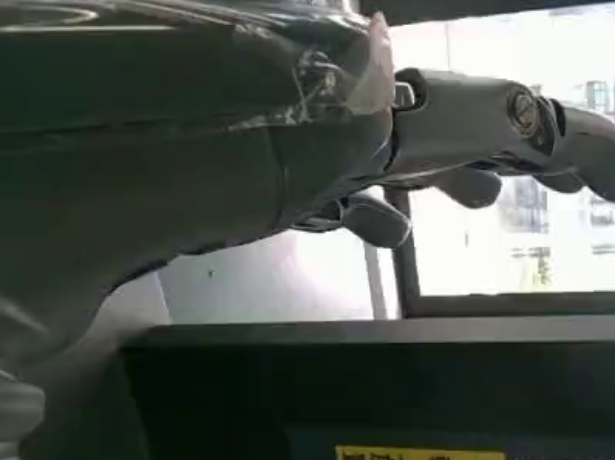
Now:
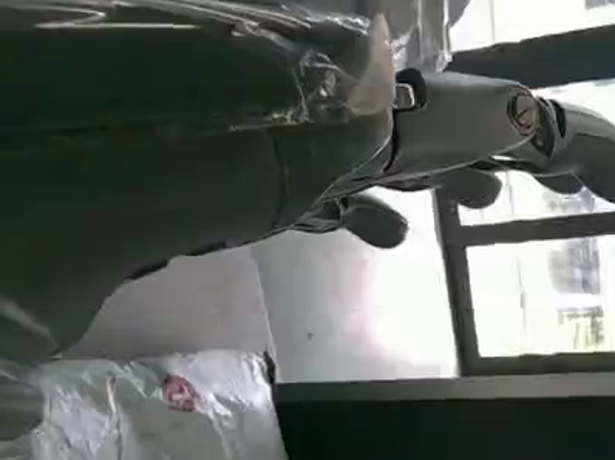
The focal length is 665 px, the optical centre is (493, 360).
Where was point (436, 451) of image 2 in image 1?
[330, 397]
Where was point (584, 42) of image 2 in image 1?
out of view
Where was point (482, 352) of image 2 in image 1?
[423, 291]
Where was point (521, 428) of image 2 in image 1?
[417, 374]
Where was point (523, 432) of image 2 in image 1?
[419, 379]
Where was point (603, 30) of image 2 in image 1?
out of view
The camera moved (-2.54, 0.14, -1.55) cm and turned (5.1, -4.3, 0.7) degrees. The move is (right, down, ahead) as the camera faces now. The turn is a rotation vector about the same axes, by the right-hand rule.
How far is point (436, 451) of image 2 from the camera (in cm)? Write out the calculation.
In image 1: (330, 397)
Lens distortion: small
Corrected for the turn = (330, 397) rotated by (-5.1, 4.3, -0.7) degrees = (382, 458)
Parallax in x = 382 - 436 = -54 px
Pixels from centre = 382 - 493 = -111 px
Depth = (focal length * move right - pixels from centre * move ahead) / parallax = (665 * (-2.54) - (-111) * (-1.55)) / (-54) = (-1689.1 - 172.05) / (-54) = -1861.15 / (-54) = 34.5 cm
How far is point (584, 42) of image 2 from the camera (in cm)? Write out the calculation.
In image 1: out of view, so can't triangulate
Estimated depth ~ 200.7 cm
